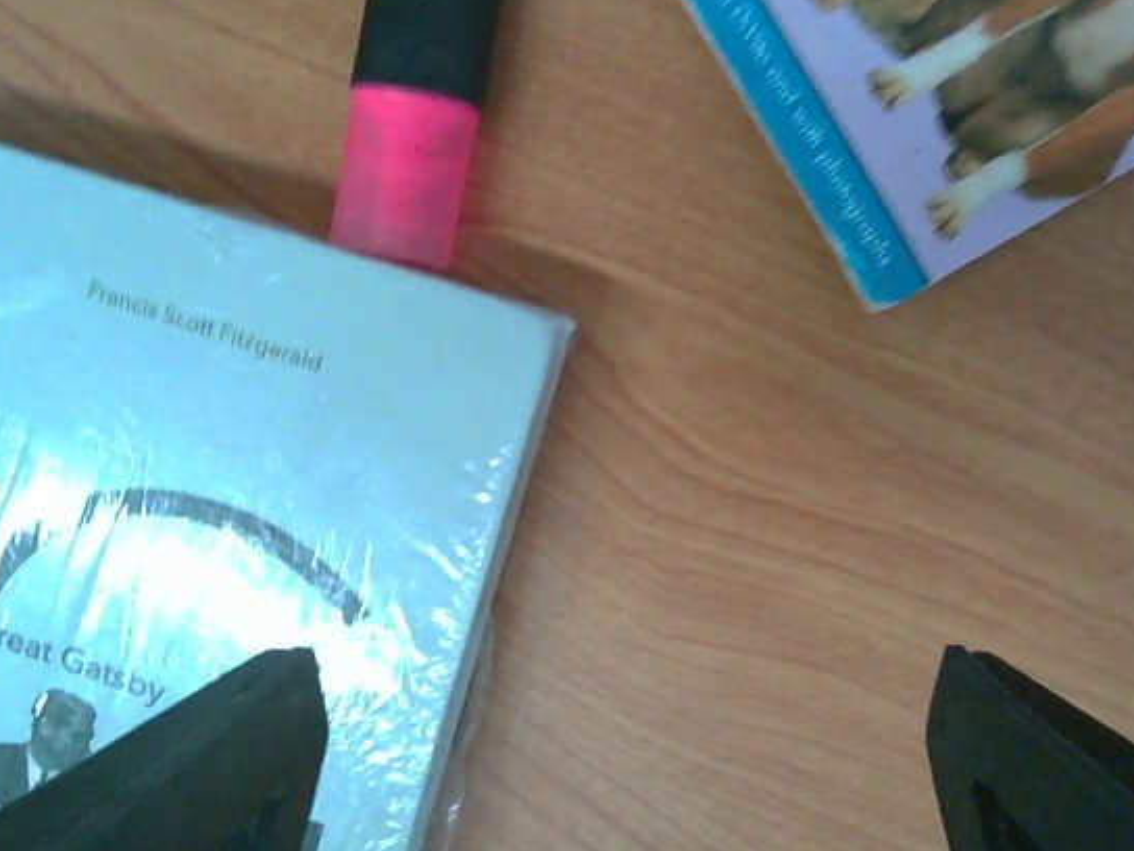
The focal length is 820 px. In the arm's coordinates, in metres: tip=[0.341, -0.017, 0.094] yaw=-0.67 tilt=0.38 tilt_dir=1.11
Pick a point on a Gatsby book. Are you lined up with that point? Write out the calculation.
Gatsby book: pixel (201, 512)
Going straight down, the gripper lands at: (660, 530)
Error right in the image ≈ -0.095 m
Error up in the image ≈ 0.005 m
Image right, in the arm's axes = (cos(yaw), sin(yaw)) = (cos(-0.67), sin(-0.67)) = (0.784, -0.621)
Image up, in the arm's axes = (-sin(yaw), cos(yaw)) = (0.621, 0.784)
Move = error right × image right + error up × image up = -0.095 × (0.784, -0.621) + 0.005 × (0.621, 0.784) = (-0.071, 0.063) m
Target = tip + move = (0.341, -0.017) + (-0.071, 0.063) = (0.270, 0.046) m
Distance to move = √((-0.071)² + 0.063²) = 0.095 m
Lined up (within 0.02 m)? 0.095 ≥ 0.02, so no
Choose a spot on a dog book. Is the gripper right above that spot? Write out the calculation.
Dog book: pixel (991, 53)
Going straight down, the gripper lands at: (660, 530)
Error right in the image ≈ 0.062 m
Error up in the image ≈ 0.095 m
Image right, in the arm's axes = (cos(yaw), sin(yaw)) = (cos(-0.67), sin(-0.67)) = (0.784, -0.621)
Image up, in the arm's axes = (-sin(yaw), cos(yaw)) = (0.621, 0.784)
Move = error right × image right + error up × image up = 0.062 × (0.784, -0.621) + 0.095 × (0.621, 0.784) = (0.108, 0.036) m
Target = tip + move = (0.341, -0.017) + (0.108, 0.036) = (0.449, 0.019) m
Distance to move = √(0.108² + 0.036²) = 0.114 m
Lined up (within 0.02 m)? 0.114 ≥ 0.02, so no
